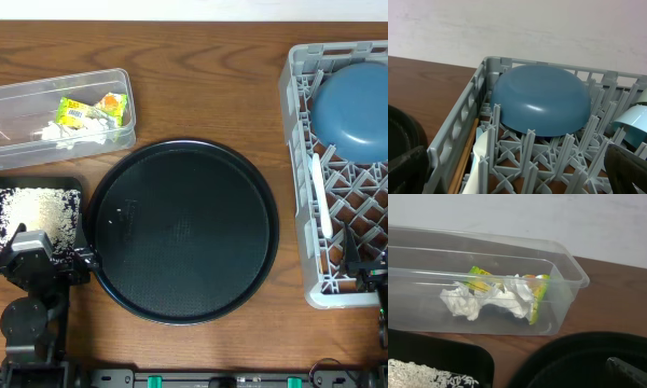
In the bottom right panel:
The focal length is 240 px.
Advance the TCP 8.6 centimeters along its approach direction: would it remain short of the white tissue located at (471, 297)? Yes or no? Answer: yes
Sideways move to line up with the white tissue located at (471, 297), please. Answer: left: 0.020 meters
